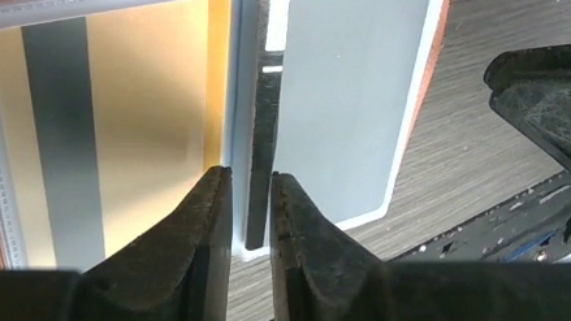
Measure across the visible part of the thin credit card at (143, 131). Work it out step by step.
Real size ≈ 5.3 cm
Opposite edges: (7, 154), (223, 119)
Size in pixels = √((223 - 7)² + (154 - 119)²) = 219 px
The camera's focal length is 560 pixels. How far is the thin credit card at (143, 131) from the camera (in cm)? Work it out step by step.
Distance = focal length × real size / size in pixels = 560 × 5.3 / 219 = 13.6 cm
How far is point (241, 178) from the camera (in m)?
0.165
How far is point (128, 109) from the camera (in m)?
0.131
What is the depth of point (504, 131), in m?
0.282
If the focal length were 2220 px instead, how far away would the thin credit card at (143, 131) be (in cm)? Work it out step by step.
Distance = focal length × real size / size in pixels = 2220 × 5.3 / 219 = 53.7 cm
